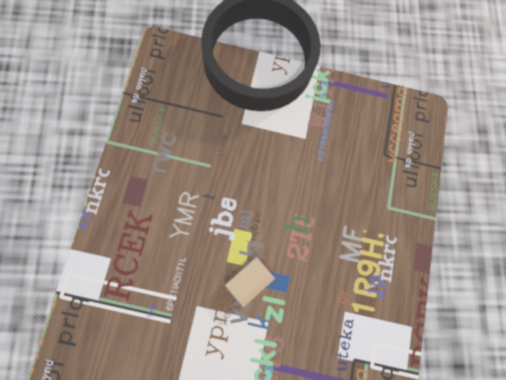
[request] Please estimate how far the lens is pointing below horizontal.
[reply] 77 deg
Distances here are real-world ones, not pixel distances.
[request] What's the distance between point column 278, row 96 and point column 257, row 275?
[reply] 13 cm
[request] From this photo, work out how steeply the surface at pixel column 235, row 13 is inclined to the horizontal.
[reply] 90 deg
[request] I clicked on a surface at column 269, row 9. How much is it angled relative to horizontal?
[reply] 90 deg
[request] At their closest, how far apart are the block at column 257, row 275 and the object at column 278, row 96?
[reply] 11 cm
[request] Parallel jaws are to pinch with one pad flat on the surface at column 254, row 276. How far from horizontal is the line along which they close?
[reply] 90 deg
